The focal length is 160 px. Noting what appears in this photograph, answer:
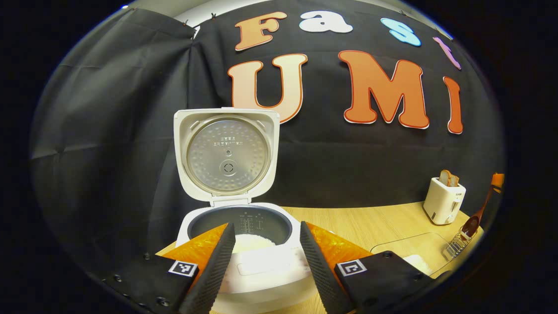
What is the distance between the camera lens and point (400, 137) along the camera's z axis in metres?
0.43

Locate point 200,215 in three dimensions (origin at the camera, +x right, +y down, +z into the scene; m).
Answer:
(-0.160, 0.138, 0.282)

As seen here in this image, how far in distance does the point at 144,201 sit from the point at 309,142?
2.327ft

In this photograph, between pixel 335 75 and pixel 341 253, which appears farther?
pixel 335 75

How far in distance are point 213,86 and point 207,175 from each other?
59.2 cm

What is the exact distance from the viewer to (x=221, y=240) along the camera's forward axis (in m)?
0.10

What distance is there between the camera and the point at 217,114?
0.30 m

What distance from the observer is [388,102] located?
1.317 feet

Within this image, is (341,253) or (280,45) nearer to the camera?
(341,253)

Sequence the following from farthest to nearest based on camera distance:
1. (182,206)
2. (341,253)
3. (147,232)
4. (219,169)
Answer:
1. (182,206)
2. (147,232)
3. (219,169)
4. (341,253)

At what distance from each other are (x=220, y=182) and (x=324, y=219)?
42.4 cm

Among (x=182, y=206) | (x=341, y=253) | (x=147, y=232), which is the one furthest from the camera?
(x=182, y=206)

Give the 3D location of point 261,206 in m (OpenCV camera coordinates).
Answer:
(-0.040, 0.132, 0.354)

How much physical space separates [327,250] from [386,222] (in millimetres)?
547

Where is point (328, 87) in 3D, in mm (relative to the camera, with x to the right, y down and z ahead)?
(166, -257, 462)

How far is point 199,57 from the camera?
64.7 centimetres

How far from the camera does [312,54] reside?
0.45 meters

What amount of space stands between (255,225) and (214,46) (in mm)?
951

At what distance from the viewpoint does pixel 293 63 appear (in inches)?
18.54

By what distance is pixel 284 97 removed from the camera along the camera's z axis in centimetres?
50.9

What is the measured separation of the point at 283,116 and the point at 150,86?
0.61m

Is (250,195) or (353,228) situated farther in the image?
(353,228)

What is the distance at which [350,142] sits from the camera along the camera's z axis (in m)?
0.49
